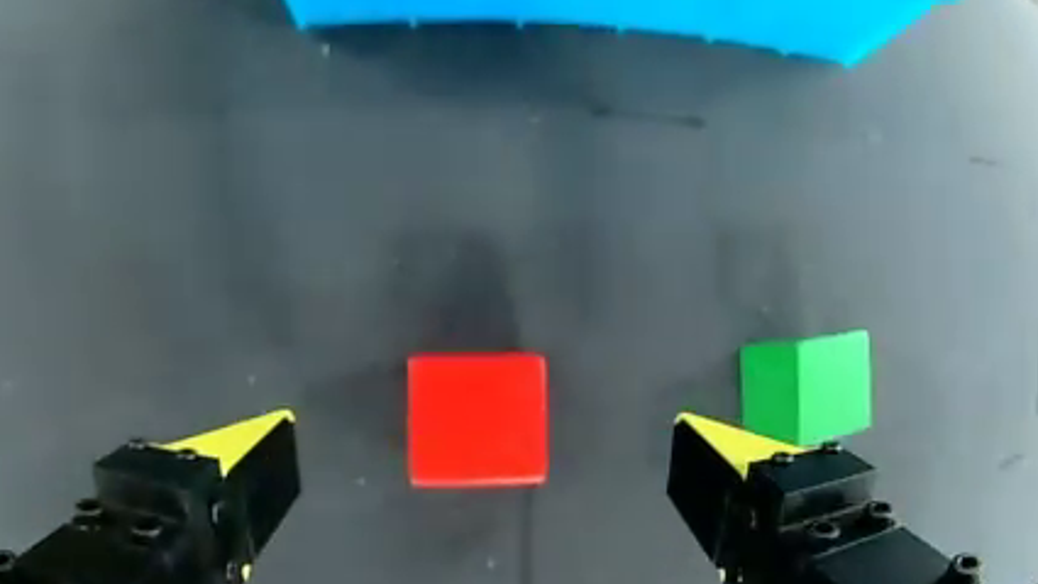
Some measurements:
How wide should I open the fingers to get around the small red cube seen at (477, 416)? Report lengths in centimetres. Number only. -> 3.1
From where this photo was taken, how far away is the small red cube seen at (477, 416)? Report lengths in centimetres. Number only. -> 10.6
